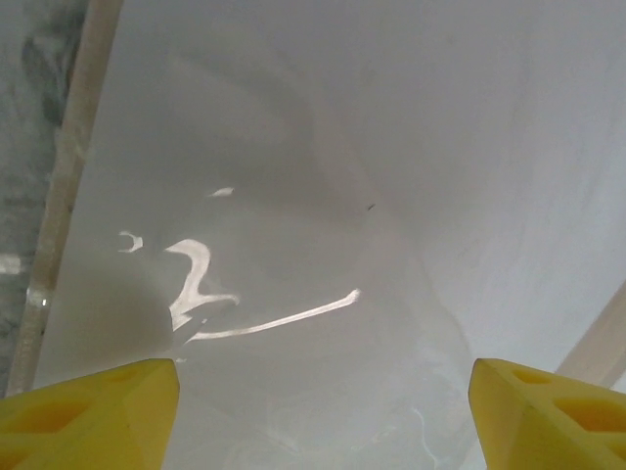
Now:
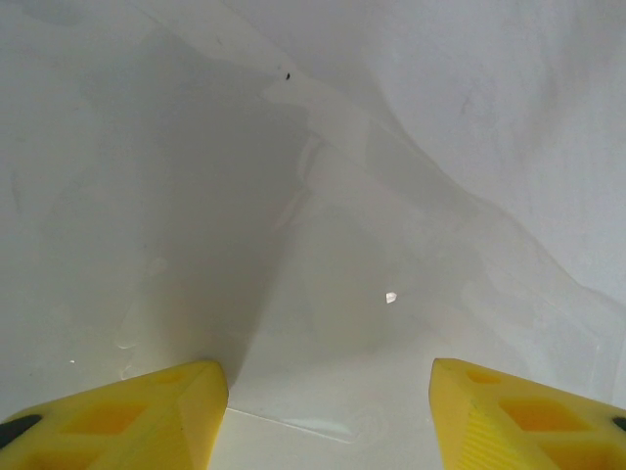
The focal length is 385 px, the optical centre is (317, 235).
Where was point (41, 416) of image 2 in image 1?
on the gripper
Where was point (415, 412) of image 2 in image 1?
hidden
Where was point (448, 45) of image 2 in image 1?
[610, 220]
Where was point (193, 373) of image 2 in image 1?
on the gripper
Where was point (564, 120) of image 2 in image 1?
out of view
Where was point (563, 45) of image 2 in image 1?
out of view
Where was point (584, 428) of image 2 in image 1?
on the gripper
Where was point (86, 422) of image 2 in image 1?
on the gripper
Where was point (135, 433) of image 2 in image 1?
on the gripper
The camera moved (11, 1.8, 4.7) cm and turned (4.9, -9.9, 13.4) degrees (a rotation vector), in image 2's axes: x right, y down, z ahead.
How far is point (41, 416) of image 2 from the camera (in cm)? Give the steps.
In image 1: it moves with the camera, so can't triangulate
Depth by eye ≈ 6.4 cm
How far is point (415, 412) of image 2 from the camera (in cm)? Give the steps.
In image 1: hidden, so can't triangulate
Depth by eye ≈ 11.3 cm
